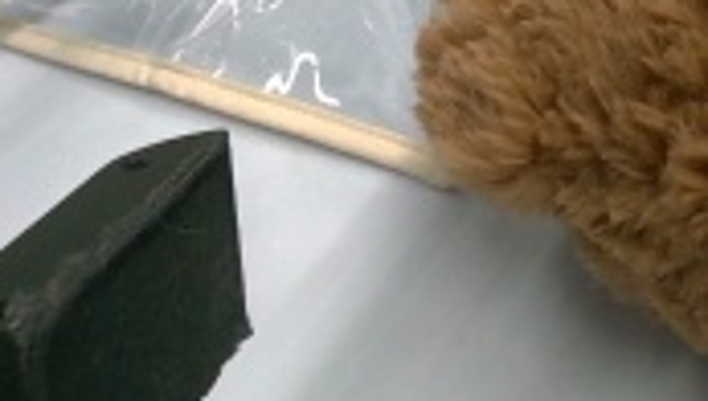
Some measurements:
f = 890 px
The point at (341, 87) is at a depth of 30.0 centimeters.
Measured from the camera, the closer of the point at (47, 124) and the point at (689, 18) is the point at (689, 18).
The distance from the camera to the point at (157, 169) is 9.2 centimeters.
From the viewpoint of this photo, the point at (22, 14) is 34.8 centimeters away.
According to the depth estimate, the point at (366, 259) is 26.0 centimeters from the camera.
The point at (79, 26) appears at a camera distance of 33.9 centimeters.
